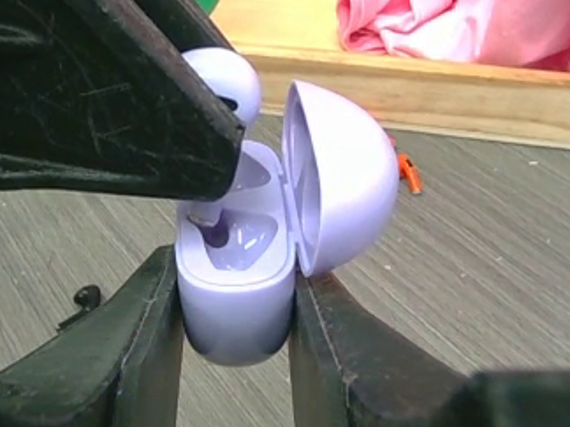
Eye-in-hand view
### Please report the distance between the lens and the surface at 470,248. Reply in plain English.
41.5 centimeters or so.

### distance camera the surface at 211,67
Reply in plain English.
I'd estimate 10.9 centimeters.

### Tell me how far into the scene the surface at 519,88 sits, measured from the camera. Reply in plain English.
Roughly 46.2 centimeters from the viewpoint.

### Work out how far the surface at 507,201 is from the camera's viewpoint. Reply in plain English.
Depth: 44.7 centimeters.

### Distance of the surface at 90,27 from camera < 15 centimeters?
Yes

